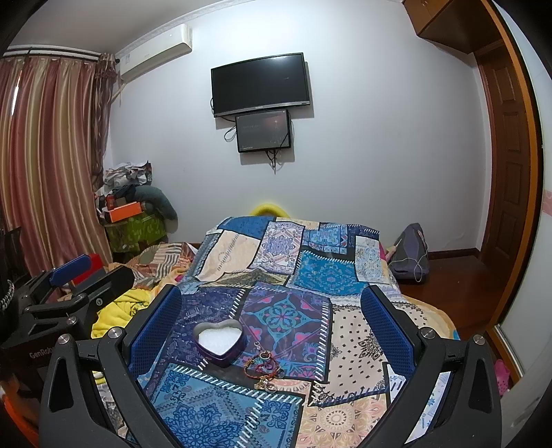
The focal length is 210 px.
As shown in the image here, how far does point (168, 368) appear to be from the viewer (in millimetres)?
300

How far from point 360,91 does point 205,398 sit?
1.780 metres

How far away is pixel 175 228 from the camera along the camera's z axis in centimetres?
190.8

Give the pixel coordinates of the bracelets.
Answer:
[264,367]

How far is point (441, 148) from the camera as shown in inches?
47.29

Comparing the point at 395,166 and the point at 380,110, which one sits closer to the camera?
the point at 380,110

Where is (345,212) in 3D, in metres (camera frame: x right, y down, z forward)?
(0.590, -0.122, 1.562)

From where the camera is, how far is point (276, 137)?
1405 millimetres

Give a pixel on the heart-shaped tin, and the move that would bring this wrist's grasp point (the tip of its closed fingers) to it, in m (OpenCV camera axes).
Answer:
(219, 339), offset (-0.092, 0.171, 0.222)

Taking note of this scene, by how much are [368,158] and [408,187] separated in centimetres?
40.7

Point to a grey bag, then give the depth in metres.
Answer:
(410,255), 1.274 metres

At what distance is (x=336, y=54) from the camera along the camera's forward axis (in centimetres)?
114.7

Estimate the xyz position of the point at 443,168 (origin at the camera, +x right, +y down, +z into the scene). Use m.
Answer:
(1.416, -0.489, 1.251)

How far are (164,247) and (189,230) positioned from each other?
66.9 cm

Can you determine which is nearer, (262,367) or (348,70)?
(262,367)

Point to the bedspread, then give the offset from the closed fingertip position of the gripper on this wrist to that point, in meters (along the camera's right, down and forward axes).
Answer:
(324, 275), offset (0.192, 0.131, 0.588)

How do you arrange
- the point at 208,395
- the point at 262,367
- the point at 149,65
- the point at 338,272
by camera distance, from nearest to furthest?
the point at 208,395 → the point at 262,367 → the point at 338,272 → the point at 149,65

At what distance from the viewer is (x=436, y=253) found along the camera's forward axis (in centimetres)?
148.7

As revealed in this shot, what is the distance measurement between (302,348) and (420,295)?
1.297 meters

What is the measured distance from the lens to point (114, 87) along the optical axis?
1516 millimetres

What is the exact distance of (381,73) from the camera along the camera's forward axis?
3.689 ft
